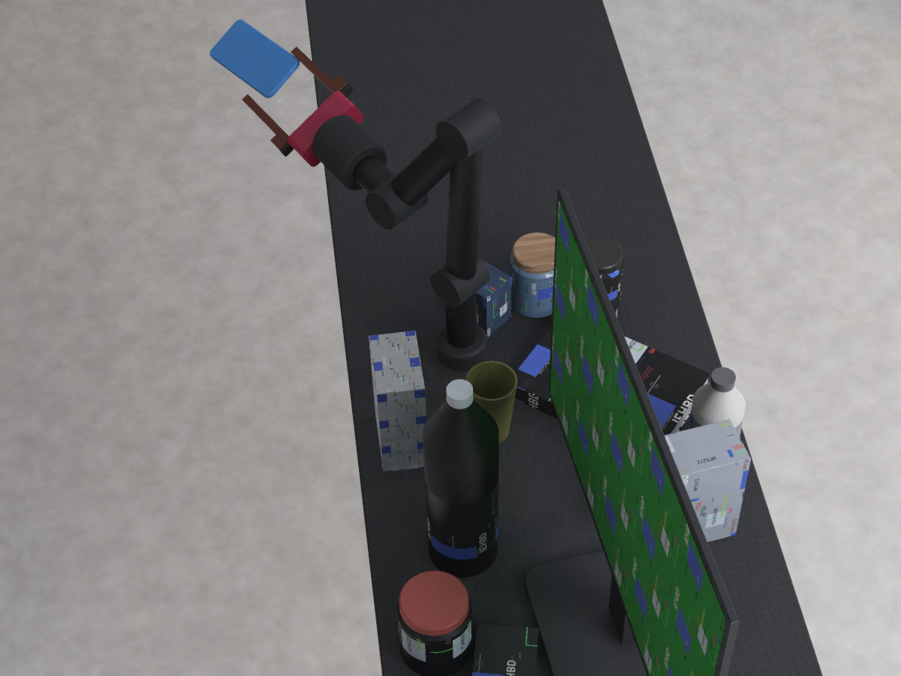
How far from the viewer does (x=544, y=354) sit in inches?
84.61

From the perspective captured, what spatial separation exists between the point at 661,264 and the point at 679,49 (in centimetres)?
192.1

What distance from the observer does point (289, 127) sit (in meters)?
3.908

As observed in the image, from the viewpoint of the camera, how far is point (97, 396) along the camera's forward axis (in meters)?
3.333

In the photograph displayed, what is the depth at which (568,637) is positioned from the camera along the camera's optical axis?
1.873 metres

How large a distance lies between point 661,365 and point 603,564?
32.4 centimetres

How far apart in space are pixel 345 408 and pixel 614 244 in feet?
4.143

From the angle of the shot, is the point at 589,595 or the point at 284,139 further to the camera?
the point at 284,139

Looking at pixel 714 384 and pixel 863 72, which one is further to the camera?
pixel 863 72

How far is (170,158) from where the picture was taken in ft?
12.589

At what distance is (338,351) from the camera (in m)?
3.407

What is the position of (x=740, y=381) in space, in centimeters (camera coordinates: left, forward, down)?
(-61.7, 332.9, 9.2)

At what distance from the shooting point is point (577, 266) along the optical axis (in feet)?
5.551

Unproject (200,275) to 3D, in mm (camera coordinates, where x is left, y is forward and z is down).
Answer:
(571, 3569, -143)

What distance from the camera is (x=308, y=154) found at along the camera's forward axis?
2042mm

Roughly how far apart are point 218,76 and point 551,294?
6.836ft

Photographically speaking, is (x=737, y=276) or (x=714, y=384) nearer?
(x=714, y=384)
